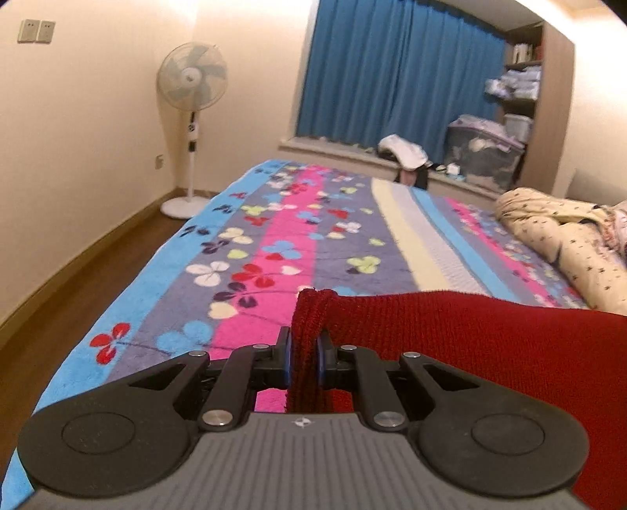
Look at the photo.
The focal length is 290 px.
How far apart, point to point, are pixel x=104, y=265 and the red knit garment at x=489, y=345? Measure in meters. about 1.482 meters
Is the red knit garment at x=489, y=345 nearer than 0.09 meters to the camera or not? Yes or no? no
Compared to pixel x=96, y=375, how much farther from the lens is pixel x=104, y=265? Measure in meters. about 0.932 meters
